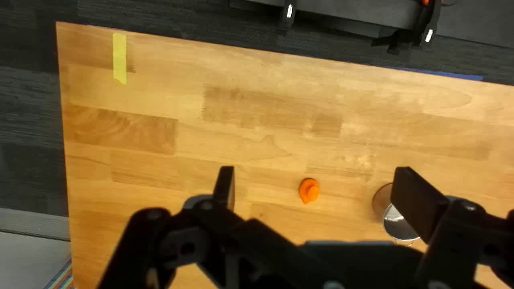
Query: Estimate the duck seen at [309, 190]'s real width, not how big it looks in the image.
Result: 44 mm
Query: How far is the duck seen at [309, 190] from me, looking through this camera?
Result: 588 mm
Query: Roughly how far is the pot seen at [397, 224] from the duck seen at [309, 190] in the actual scene?
Result: 199 mm
